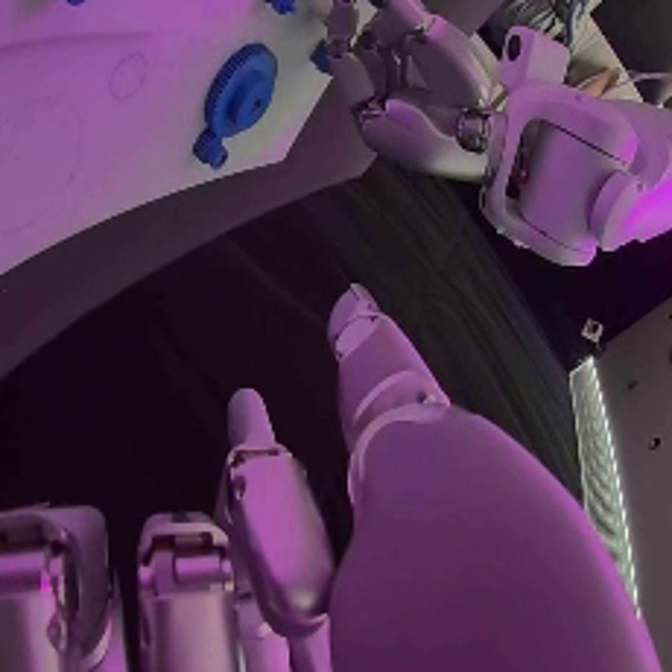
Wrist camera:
What's the depth of point [536, 284] in this frame (centimetres)?
Roughly 251.8 centimetres.
Please tell me the depth of point [106, 290] as seen from the camera. (Unit: centimetres)
Roughly 31.1 centimetres.
Can you tell me which is farther away, point [150, 135] or point [638, 559]?
Point [638, 559].
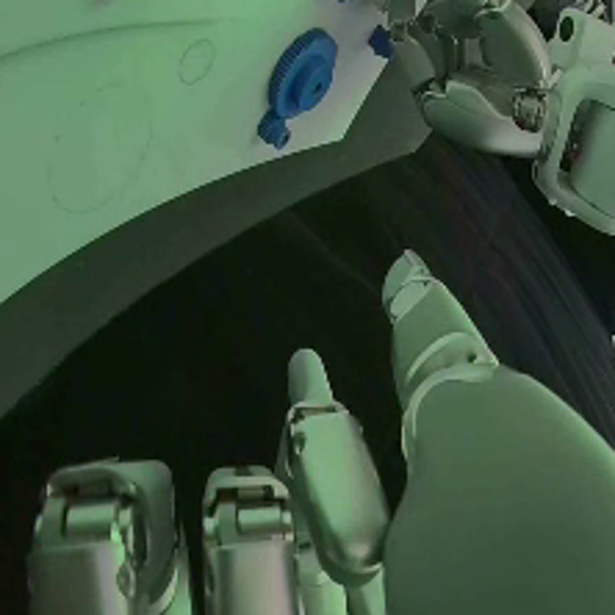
What's the depth of point [101, 236] in this frame (centimetres)?
Roughly 24.1 centimetres.
Please tell me the depth of point [317, 156] as seen from the camera. (Unit: centimetres)
Roughly 44.4 centimetres.
Can you tell me which is farther away, point [120, 209] or point [494, 195]?
Point [494, 195].
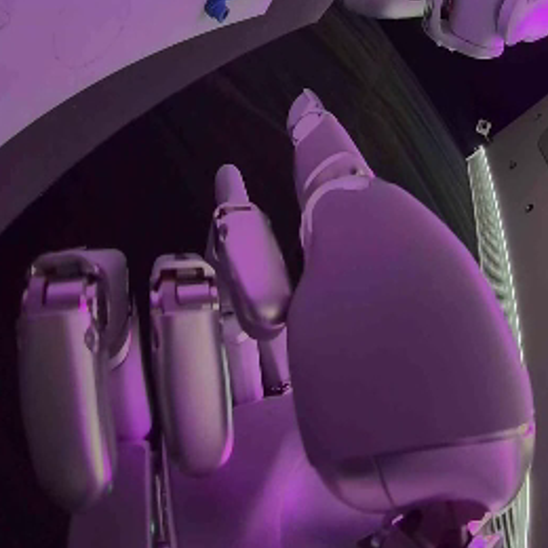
What's the depth of point [123, 9] in this frame (centimetres)?
Roughly 15.7 centimetres.
Please tell me the depth of point [112, 43] as seen from the camera. (Unit: centimetres)
Roughly 17.5 centimetres.
Can you tell me which is farther away, point [119, 55] or point [245, 32]?
Point [245, 32].
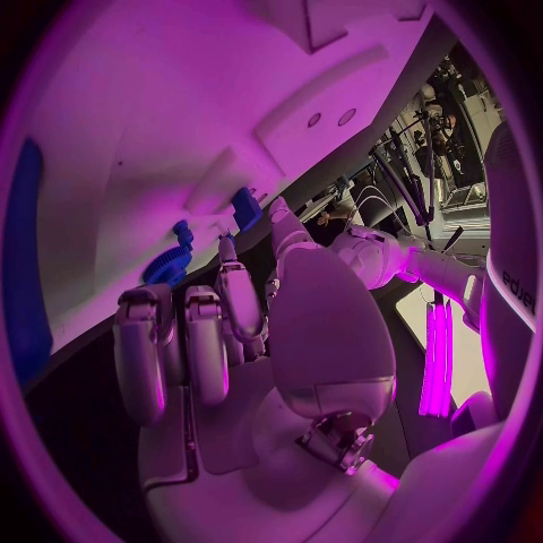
What's the depth of point [181, 195] in this frame (centimetres)?
Roughly 8.8 centimetres.
Please tell me the depth of point [196, 205] as seen from the camera. (Unit: centimetres)
Roughly 10.1 centimetres.
Can you tell me which is farther away, point [182, 264] or point [238, 136]?
Point [182, 264].
